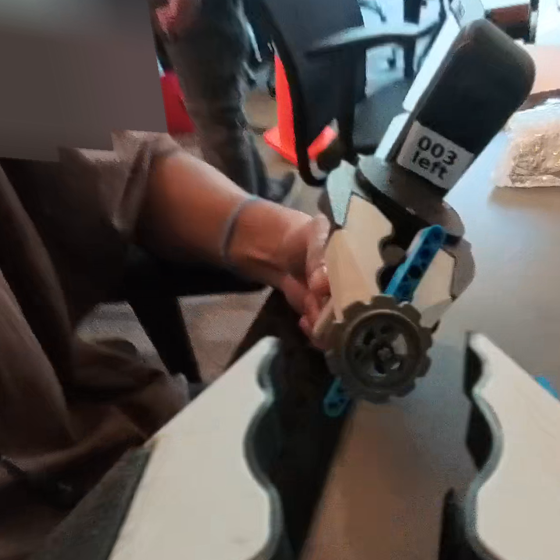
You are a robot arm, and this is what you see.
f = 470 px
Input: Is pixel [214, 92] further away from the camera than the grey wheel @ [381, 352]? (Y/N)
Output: Y
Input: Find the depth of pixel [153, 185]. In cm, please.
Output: around 46.3 centimeters
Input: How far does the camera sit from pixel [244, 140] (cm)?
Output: around 167.9 centimeters
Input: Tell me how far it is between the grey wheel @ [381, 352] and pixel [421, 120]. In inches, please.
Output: around 6.3 inches
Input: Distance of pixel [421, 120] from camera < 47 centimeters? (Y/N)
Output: Y
